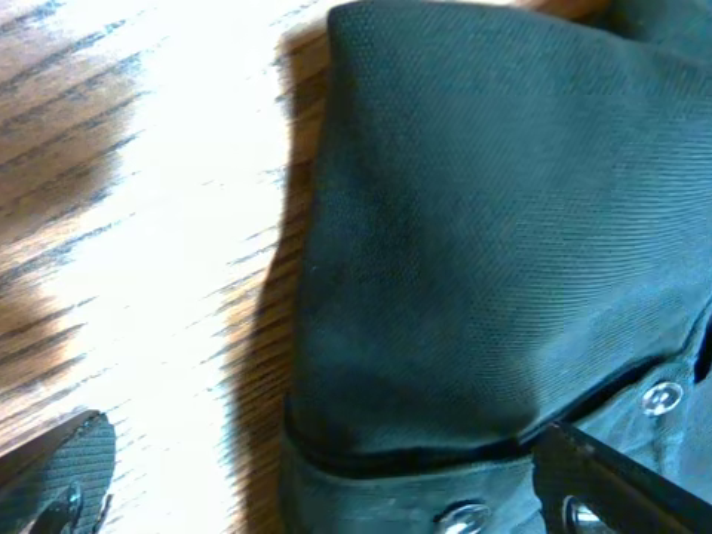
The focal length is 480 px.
**Work out how far pixel (353, 334) is from the camera's viewpoint.**
Estimated at 10.7 cm.

**From where this photo was taken, how far away is pixel (103, 309)?**
The depth is 10.1 cm.

**What's the range from the camera to pixel (459, 460)?**
I'd say 11.6 cm.

**Please tell me the depth of pixel (542, 404) as seen from the camera.**
12.0 cm from the camera.

**Give the depth of pixel (383, 487) relative to the camera.**
11.3 cm, roughly.

